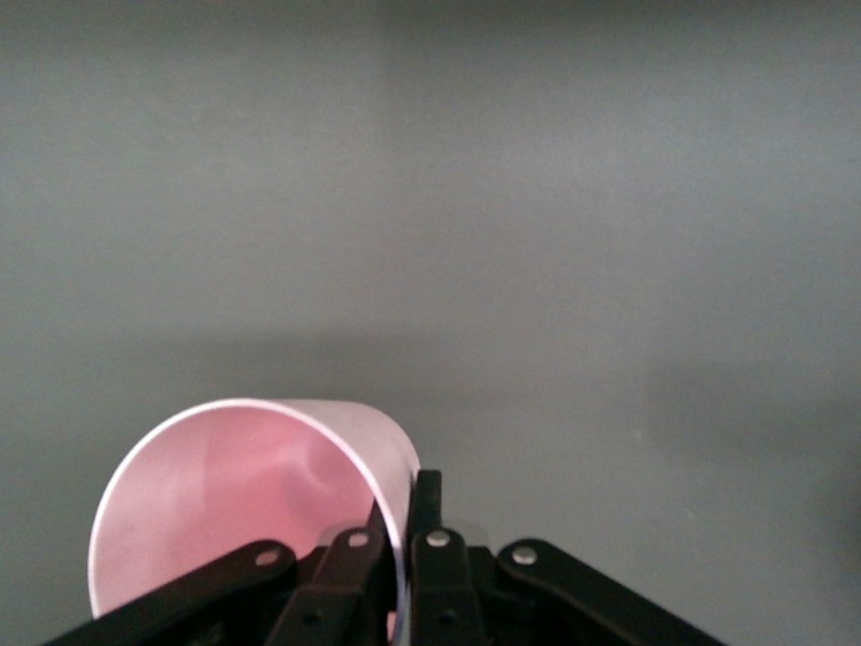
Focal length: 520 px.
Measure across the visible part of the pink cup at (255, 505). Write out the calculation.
Real span ≈ 8.9 cm
Edge pixels: (97, 508), (408, 504)
Apparent span = √((408 − 97)² + (508 − 504)²) = 311 px
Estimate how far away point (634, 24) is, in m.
0.36
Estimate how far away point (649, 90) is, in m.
0.37
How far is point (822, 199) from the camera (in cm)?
37.7
